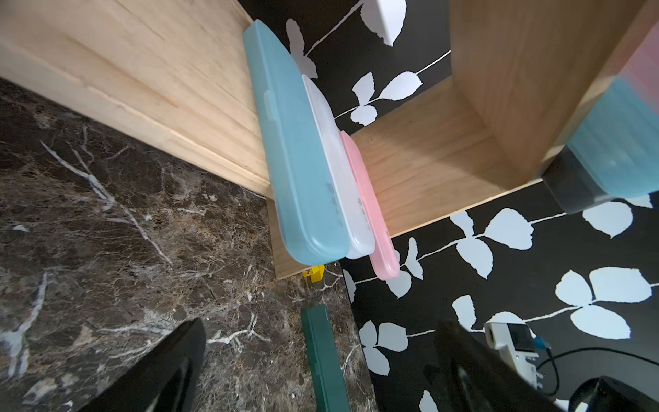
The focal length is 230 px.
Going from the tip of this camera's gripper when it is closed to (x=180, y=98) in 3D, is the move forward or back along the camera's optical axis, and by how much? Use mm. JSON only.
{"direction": "forward", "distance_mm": 23}

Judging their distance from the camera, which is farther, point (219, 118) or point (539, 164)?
point (539, 164)

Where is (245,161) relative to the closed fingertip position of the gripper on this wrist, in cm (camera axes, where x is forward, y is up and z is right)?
(5.0, 7.3, -5.0)

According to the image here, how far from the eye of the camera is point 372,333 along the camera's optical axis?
72.5 centimetres

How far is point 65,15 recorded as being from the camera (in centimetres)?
8.4

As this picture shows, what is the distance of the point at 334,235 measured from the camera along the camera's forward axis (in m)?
0.173

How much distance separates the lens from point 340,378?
1.490 ft

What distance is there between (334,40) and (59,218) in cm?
45.3

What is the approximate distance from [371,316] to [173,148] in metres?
0.764

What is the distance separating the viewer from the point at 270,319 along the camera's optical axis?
1.292 feet

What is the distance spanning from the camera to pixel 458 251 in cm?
67.1

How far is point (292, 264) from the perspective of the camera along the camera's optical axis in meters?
0.434

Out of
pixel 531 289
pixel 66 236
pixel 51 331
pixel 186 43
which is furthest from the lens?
pixel 531 289

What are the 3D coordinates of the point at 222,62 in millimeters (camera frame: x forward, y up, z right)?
(165, 92, -72)

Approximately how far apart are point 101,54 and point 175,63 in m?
0.038

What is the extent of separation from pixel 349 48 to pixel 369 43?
4.1 cm

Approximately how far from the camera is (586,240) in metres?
0.549

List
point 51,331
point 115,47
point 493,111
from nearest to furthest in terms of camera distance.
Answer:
point 115,47 < point 51,331 < point 493,111

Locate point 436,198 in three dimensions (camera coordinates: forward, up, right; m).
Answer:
(0.343, 0.002, 0.167)

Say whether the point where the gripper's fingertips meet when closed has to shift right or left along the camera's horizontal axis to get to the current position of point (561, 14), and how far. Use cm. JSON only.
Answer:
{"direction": "right", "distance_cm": 15.0}

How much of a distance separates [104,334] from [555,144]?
0.446 meters

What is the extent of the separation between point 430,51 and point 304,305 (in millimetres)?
579

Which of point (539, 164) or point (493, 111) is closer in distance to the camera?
point (539, 164)

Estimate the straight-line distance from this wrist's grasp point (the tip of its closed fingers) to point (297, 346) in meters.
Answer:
0.386

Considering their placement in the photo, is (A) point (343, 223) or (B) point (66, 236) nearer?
(A) point (343, 223)

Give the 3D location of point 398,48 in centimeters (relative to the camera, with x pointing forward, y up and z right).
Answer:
(47.7, 29.2, 15.5)

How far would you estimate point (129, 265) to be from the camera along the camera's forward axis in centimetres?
25.2
